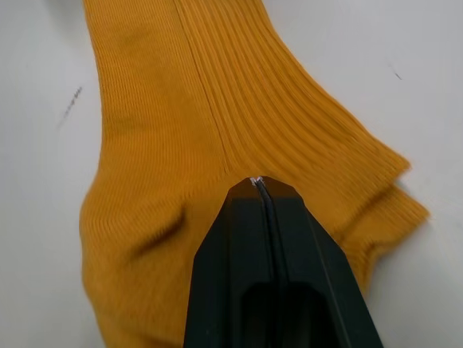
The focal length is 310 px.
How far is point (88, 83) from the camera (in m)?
0.129
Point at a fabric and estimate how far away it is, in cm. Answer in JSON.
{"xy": [211, 106], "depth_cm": 11.8}
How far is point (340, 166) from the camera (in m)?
0.097
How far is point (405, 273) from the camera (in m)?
0.084
